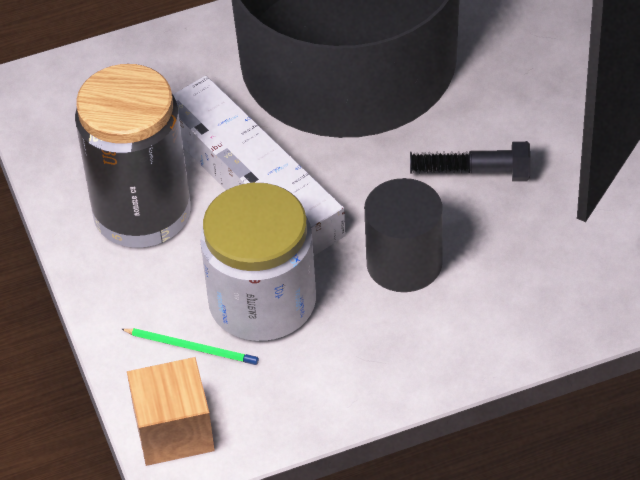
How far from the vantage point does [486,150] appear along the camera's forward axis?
6.344ft

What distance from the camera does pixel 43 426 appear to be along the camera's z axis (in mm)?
2695

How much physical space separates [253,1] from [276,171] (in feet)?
0.694

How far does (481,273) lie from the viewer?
1.880 metres

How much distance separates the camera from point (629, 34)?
66.87 inches

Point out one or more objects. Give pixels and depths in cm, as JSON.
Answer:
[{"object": "jar", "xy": [258, 261], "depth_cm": 176.5}, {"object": "cylinder", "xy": [403, 234], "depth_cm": 181.8}]

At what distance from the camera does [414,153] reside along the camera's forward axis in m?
1.966

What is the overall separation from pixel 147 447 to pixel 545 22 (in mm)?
577

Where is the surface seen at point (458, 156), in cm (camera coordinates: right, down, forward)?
(11.8, -7.1, 193.3)

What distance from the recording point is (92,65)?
2047 mm

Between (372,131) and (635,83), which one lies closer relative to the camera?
(635,83)

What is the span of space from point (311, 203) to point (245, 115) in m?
0.115

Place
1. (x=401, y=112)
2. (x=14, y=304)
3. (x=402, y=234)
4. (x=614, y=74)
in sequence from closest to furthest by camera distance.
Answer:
(x=614, y=74), (x=402, y=234), (x=401, y=112), (x=14, y=304)

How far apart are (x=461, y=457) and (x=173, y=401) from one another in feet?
3.116

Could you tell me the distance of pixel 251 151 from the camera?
1.923m

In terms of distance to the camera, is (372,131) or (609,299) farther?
(372,131)

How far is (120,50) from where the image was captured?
205.8 cm

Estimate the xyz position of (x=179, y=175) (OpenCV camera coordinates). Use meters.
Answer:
(-0.115, -0.053, 1.871)
